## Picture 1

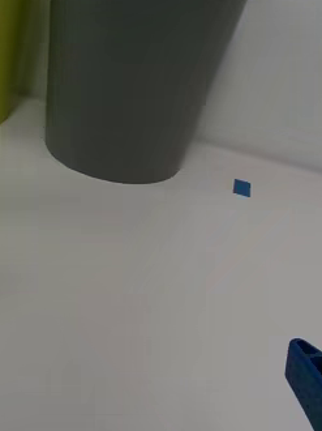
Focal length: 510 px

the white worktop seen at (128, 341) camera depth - 33.6 cm
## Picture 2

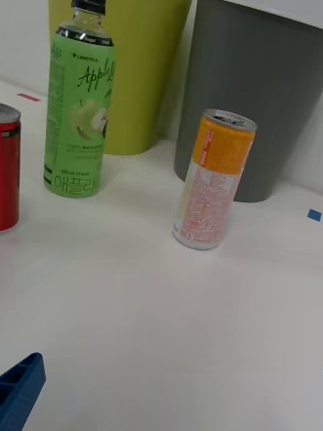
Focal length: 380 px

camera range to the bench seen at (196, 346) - 28.1 cm
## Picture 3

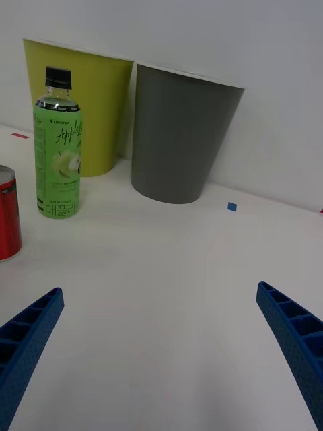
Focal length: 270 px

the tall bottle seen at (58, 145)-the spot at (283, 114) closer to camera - the tall bottle seen at (58, 145)
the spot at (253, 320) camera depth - 31.2 cm
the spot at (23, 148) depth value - 62.2 cm
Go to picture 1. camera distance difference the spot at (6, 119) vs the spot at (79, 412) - 31.0 cm
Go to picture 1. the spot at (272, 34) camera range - 60.0 cm
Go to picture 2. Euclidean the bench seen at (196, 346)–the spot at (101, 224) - 17.8 cm
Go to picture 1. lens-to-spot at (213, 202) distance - 53.2 cm
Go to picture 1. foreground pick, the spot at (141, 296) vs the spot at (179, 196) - the spot at (141, 296)
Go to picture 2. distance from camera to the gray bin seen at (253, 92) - 46.0 cm
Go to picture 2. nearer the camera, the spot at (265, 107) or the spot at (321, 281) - the spot at (321, 281)
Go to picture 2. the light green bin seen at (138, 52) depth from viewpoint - 52.0 cm
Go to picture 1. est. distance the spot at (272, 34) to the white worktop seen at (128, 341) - 41.8 cm
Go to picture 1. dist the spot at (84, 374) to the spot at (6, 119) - 37.9 cm
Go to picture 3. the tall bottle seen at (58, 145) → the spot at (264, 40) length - 44.0 cm
